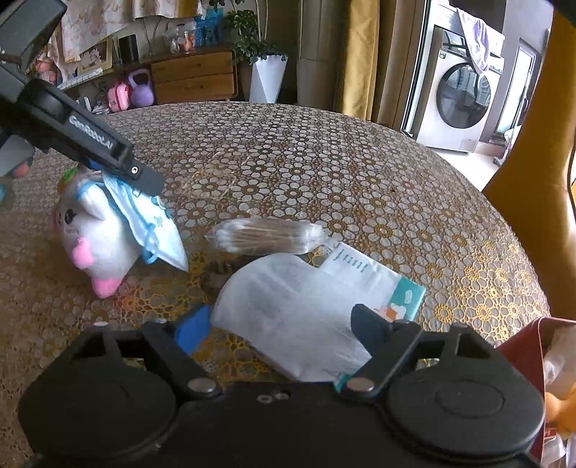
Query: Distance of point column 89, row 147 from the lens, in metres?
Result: 0.123 m.
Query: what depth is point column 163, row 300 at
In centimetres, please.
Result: 20.6 cm.
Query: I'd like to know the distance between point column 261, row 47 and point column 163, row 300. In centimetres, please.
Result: 160.9 cm.
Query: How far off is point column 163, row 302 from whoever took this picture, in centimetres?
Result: 20.5 cm.
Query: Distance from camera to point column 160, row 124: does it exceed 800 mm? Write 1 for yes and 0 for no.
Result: 0
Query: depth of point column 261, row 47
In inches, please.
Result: 49.6 in.
